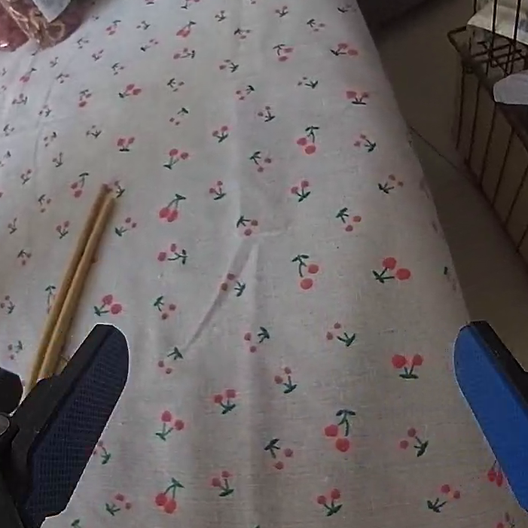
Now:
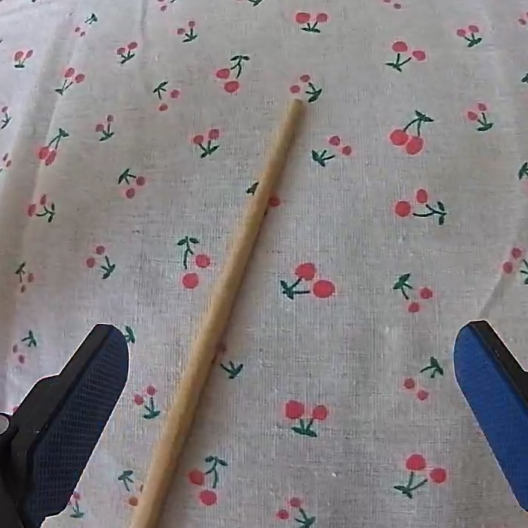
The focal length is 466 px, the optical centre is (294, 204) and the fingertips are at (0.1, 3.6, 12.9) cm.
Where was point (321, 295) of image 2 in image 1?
[114, 313]
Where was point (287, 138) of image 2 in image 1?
[102, 223]
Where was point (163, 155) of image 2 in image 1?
[40, 239]
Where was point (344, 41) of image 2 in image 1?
[143, 153]
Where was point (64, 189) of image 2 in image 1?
out of view
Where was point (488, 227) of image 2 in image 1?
[214, 262]
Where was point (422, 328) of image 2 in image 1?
[168, 328]
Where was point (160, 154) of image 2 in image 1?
[39, 238]
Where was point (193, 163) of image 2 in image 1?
[55, 243]
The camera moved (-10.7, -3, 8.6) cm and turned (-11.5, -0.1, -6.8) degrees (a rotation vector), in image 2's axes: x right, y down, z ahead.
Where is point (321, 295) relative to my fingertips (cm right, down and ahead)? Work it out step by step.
In image 1: (114, 313)
Lens distortion: too large to triangulate
Depth ≈ 15.0 cm
Right of the camera = (x − centre x) × depth / focal length = (321 − 294) × 15.0 / 466 = 0.9 cm
Down from the camera = (y − centre y) × depth / focal length = (295 − 204) × 15.0 / 466 = 2.9 cm
Offset = (right, down, depth) − fingertips = (0.9, 2.9, 15.0) − (0.1, 3.6, 12.9) = (0.8, -0.7, 2.1) cm
Between the fingers? no
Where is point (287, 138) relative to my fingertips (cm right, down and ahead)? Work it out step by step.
In image 1: (102, 223)
Lens distortion: too large to triangulate
Depth ≈ 16.8 cm
Right of the camera = (x − centre x) × depth / focal length = (287 − 294) × 16.8 / 466 = -0.3 cm
Down from the camera = (y − centre y) × depth / focal length = (138 − 204) × 16.8 / 466 = -2.4 cm
Offset = (right, down, depth) − fingertips = (-0.3, -2.4, 16.8) − (0.1, 3.6, 12.9) = (-0.4, -6.0, 3.9) cm
Between the fingers? no
